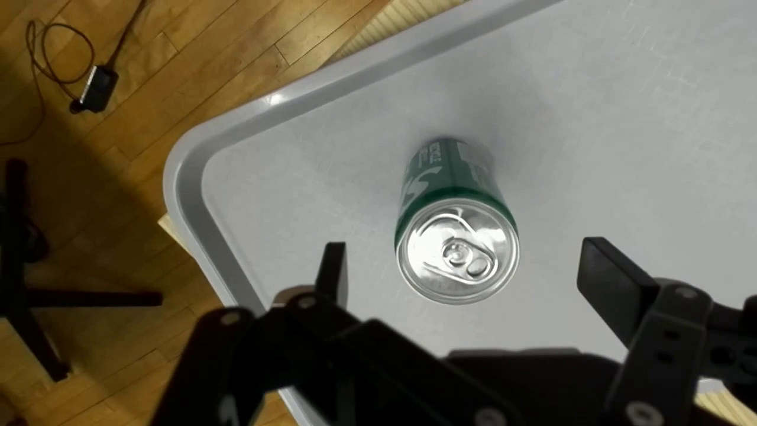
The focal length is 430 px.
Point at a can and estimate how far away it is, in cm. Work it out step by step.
Pixel: (456, 234)
Edge pixels: (395, 249), (503, 199)
Apparent size = sqrt((503 - 395)^2 + (249 - 199)^2) = 119 px
True size ≈ 5.2 cm
Distance = focal length * true size / apparent size = 430 * 5.2 / 119 = 18.8 cm
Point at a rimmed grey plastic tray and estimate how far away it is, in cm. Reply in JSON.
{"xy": [598, 87], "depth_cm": 25.5}
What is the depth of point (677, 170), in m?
0.267
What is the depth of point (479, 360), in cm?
9.2
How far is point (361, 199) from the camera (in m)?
0.299
